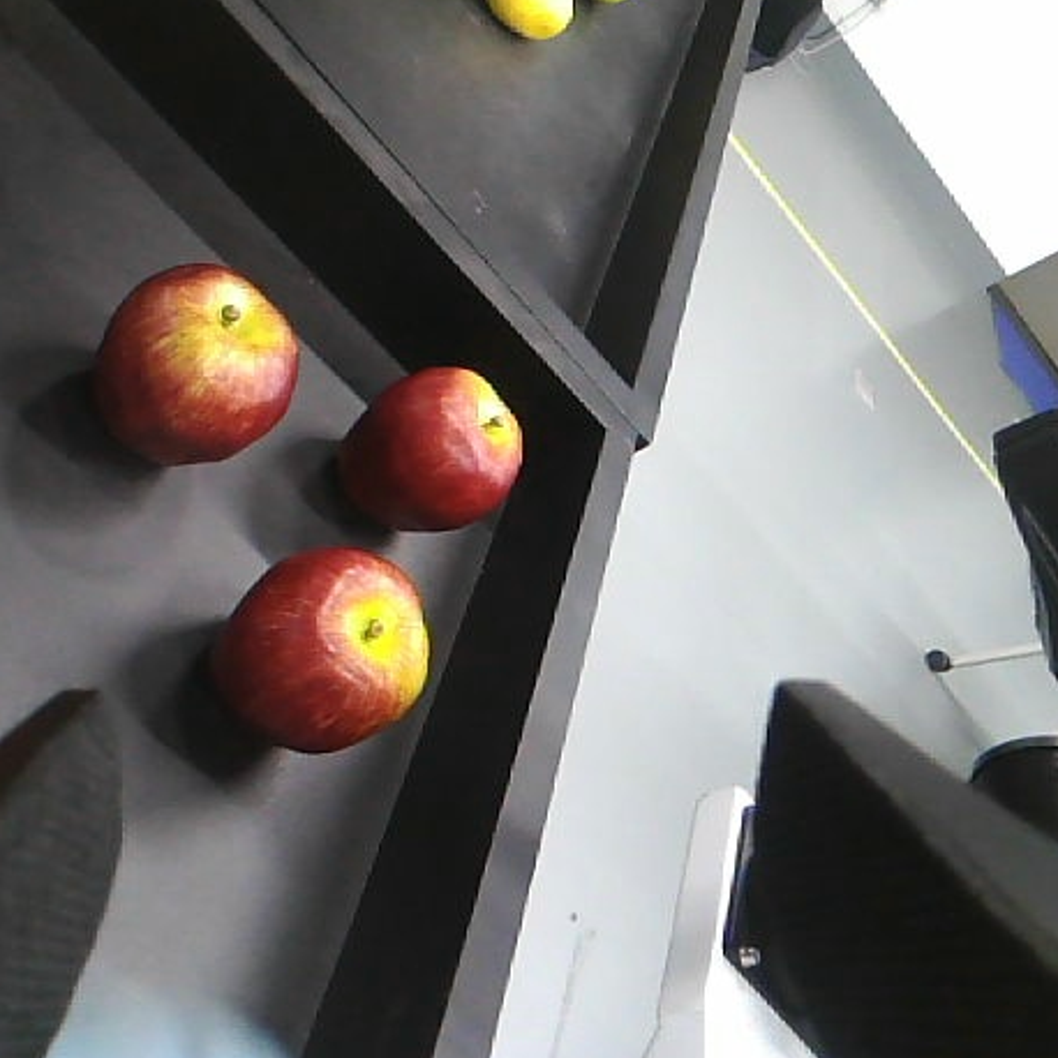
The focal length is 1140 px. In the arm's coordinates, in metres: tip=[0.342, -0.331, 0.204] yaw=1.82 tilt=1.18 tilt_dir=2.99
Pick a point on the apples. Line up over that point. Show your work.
Apples: pixel (324, 650)
Where the gripper would land: left of the picture
Offset right in the picture ≈ 0.150 m
Offset up in the picture ≈ 0.147 m
Picture right, in the arm's axes = (cos(yaw), sin(yaw)) = (cos(1.82), sin(1.82)) = (-0.247, 0.969)
Picture up, in the arm's axes = (-sin(yaw), cos(yaw)) = (-0.969, -0.247)
Move = offset right × picture right + offset up × picture up = 0.150 × (-0.247, 0.969) + 0.147 × (-0.969, -0.247) = (-0.179, 0.109) m
New position = tip + move = (0.342, -0.331) + (-0.179, 0.109) = (0.163, -0.222) m
Distance to move = √((-0.179)² + 0.109²) = 0.210 m
Lined up before moving (within 0.02 m)? 0.210 ≥ 0.02, so no
